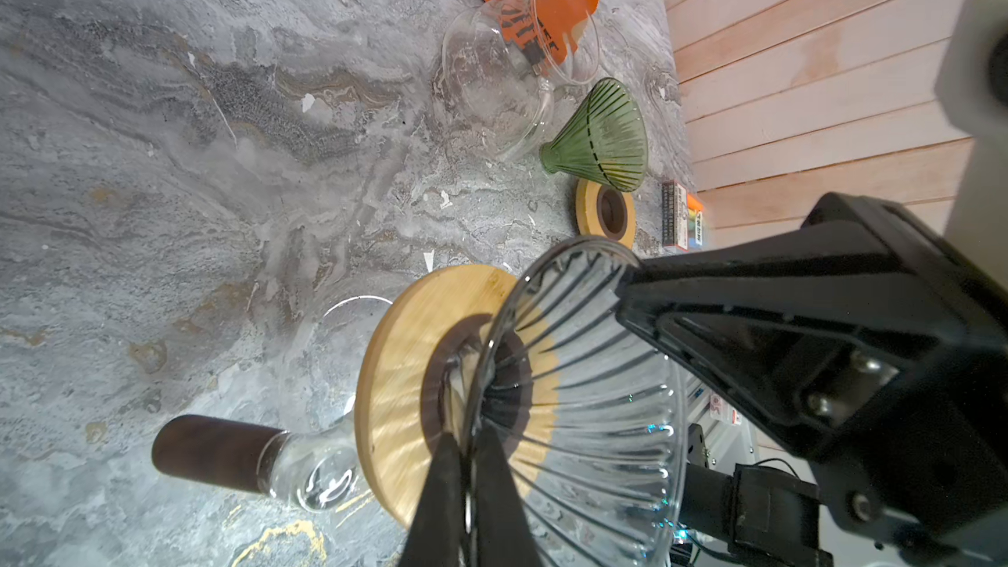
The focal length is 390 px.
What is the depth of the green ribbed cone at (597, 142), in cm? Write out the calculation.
Physical span ≈ 9.2 cm
Edge pixels: (588, 179), (614, 79)
Span in the image = √((614 - 588)² + (179 - 79)²) = 103 px
Depth = focal length · physical span / span in the image = 390 · 9.2 / 103 = 34.8 cm
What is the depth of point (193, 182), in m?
0.21
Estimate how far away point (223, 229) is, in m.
0.21
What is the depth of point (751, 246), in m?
0.14
